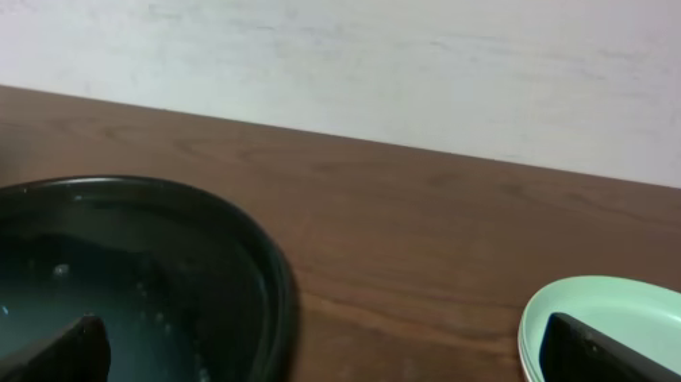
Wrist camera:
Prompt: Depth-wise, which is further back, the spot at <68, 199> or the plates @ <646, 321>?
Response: The spot at <68, 199> sits farther back.

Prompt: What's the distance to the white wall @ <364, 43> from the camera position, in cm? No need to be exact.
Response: 55 centimetres, roughly.

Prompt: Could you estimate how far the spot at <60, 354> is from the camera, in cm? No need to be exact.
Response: I'd say 7 centimetres.

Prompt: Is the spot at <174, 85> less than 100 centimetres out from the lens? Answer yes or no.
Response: Yes

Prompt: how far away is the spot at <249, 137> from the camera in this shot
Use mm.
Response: 595 millimetres or so.

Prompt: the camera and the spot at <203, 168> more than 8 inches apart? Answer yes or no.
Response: Yes

